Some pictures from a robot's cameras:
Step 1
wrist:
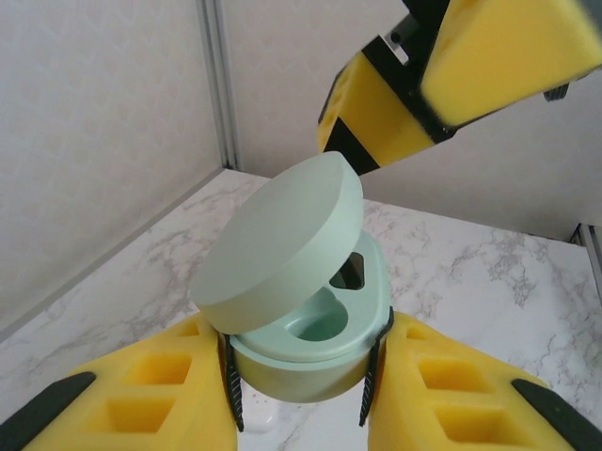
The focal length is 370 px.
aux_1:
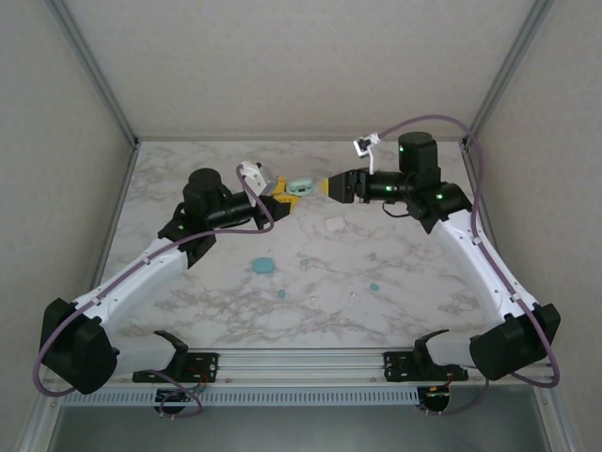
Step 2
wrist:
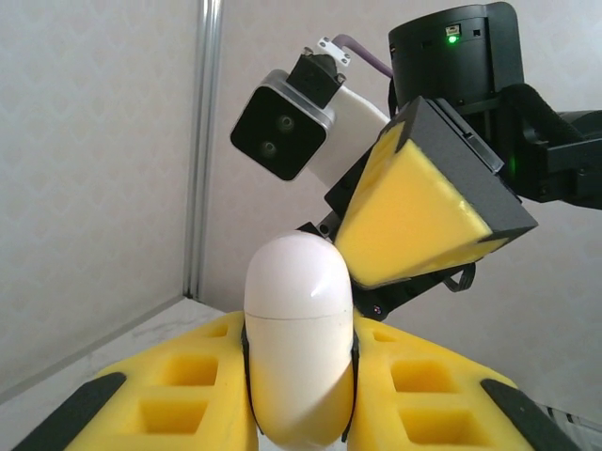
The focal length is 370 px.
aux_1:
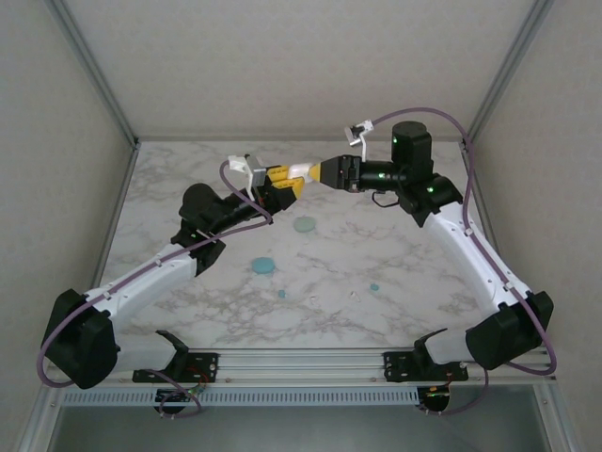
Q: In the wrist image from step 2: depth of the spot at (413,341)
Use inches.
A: 3.0 inches
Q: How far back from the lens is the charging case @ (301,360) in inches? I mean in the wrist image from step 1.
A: 2.9 inches
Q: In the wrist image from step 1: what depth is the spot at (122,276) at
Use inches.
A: 22.3 inches
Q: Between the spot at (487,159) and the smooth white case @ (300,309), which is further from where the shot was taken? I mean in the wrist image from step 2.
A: the spot at (487,159)
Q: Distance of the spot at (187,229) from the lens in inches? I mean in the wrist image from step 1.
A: 26.0 inches
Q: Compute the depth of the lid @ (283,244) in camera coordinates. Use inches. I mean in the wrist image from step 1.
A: 2.9 inches
